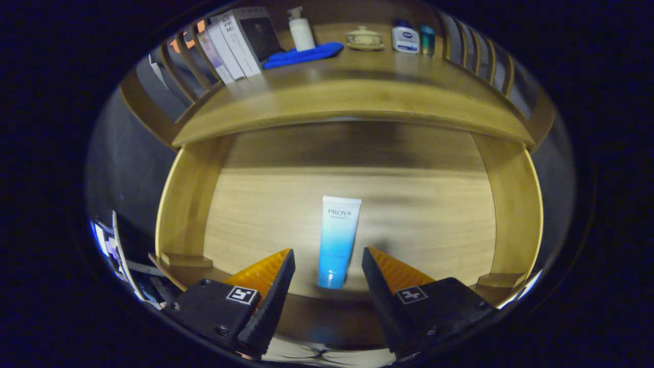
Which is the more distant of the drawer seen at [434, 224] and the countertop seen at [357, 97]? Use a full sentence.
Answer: Of the drawer seen at [434, 224] and the countertop seen at [357, 97], the more remote from the camera is the drawer.
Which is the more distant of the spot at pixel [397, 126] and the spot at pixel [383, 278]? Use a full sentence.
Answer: Of the spot at pixel [397, 126] and the spot at pixel [383, 278], the more remote from the camera is the spot at pixel [397, 126].
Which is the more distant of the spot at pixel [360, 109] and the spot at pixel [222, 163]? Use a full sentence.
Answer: Of the spot at pixel [360, 109] and the spot at pixel [222, 163], the more remote from the camera is the spot at pixel [222, 163].
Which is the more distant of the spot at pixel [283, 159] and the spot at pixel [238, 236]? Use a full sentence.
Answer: Of the spot at pixel [283, 159] and the spot at pixel [238, 236], the more remote from the camera is the spot at pixel [283, 159].
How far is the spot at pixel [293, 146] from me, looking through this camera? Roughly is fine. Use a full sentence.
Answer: From the lens, the spot at pixel [293, 146] is about 0.27 metres away.
